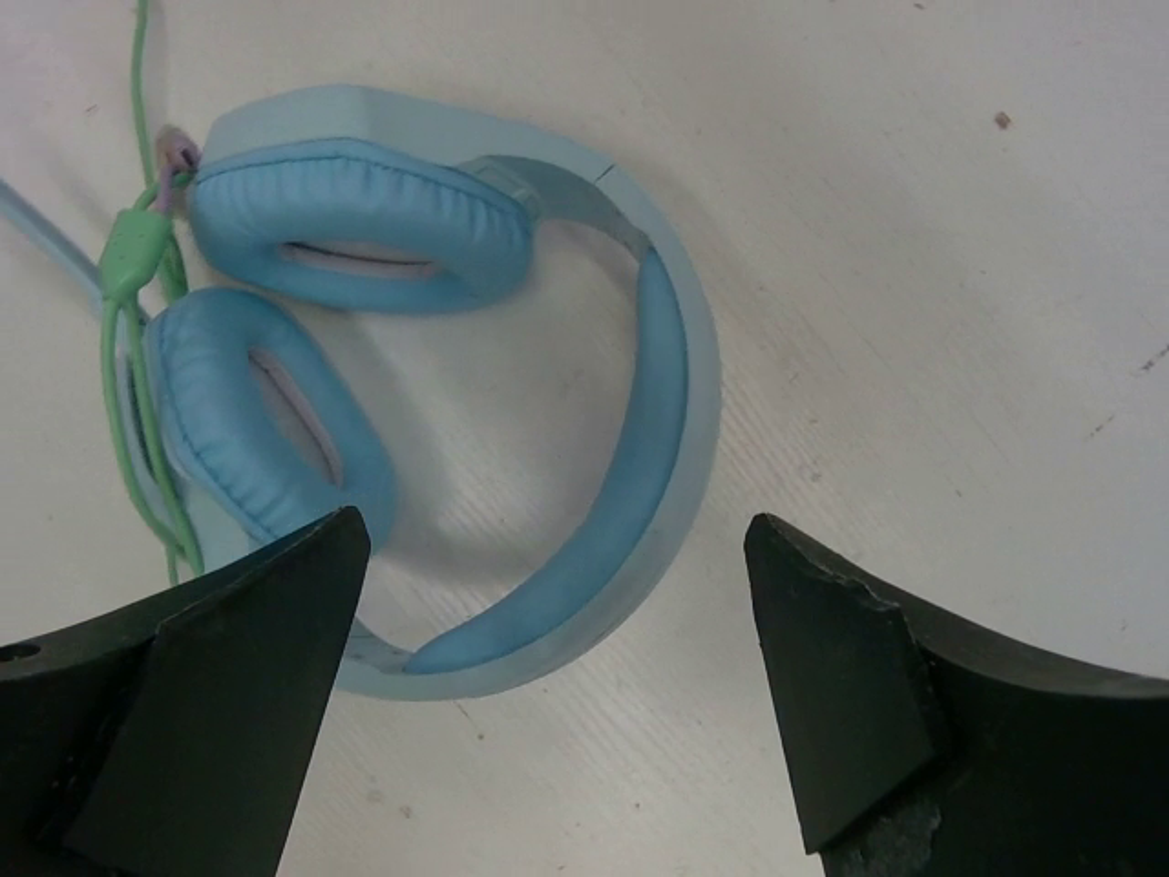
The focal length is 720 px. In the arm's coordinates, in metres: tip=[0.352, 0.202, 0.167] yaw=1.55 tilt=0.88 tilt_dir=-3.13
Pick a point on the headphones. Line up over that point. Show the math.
Headphones: pixel (245, 439)
Going straight down, the gripper lands at: (587, 485)
Gap right in the picture ≈ -0.099 m
Gap up in the picture ≈ 0.019 m
Picture right, in the arm's axes = (cos(yaw), sin(yaw)) = (cos(1.55), sin(1.55)) = (0.021, 1.000)
Picture up, in the arm's axes = (-sin(yaw), cos(yaw)) = (-1.000, 0.021)
Move = gap right · picture right + gap up · picture up = -0.099 · (0.021, 1.000) + 0.019 · (-1.000, 0.021) = (-0.021, -0.099) m
Target = tip + move = (0.352, 0.202) + (-0.021, -0.099) = (0.331, 0.103) m
Length of the move = √((-0.021)² + (-0.099)²) = 0.101 m
Already lined up (within 0.02 m)? 0.101 ≥ 0.02, so no
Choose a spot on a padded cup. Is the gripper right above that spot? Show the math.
Padded cup: pixel (358, 192)
Going straight down, the gripper lands at: (587, 485)
Gap right in the picture ≈ -0.062 m
Gap up in the picture ≈ 0.090 m
Picture right, in the arm's axes = (cos(yaw), sin(yaw)) = (cos(1.55), sin(1.55)) = (0.021, 1.000)
Picture up, in the arm's axes = (-sin(yaw), cos(yaw)) = (-1.000, 0.021)
Move = gap right · picture right + gap up · picture up = -0.062 · (0.021, 1.000) + 0.090 · (-1.000, 0.021) = (-0.091, -0.060) m
Target = tip + move = (0.352, 0.202) + (-0.091, -0.060) = (0.261, 0.142) m
Length of the move = √((-0.091)² + (-0.060)²) = 0.109 m
Lined up (within 0.02 m)? 0.109 ≥ 0.02, so no
